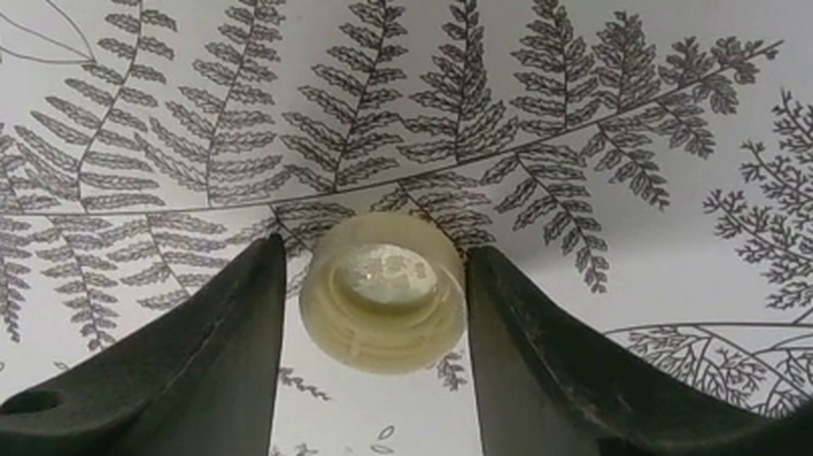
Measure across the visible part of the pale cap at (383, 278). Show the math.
Physical size ~ 3.1 cm
Opposite edges: (383, 212), (383, 372)
Size in pixels = 372 - 212 = 160 px
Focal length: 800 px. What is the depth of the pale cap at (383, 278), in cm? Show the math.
Depth = focal length * physical size / size in pixels = 800 * 3.1 / 160 = 15.5 cm
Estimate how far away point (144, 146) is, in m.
0.14
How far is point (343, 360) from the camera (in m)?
0.15
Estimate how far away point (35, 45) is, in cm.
13.7
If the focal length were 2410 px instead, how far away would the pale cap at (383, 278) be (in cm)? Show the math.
Depth = focal length * physical size / size in pixels = 2410 * 3.1 / 160 = 46.7 cm
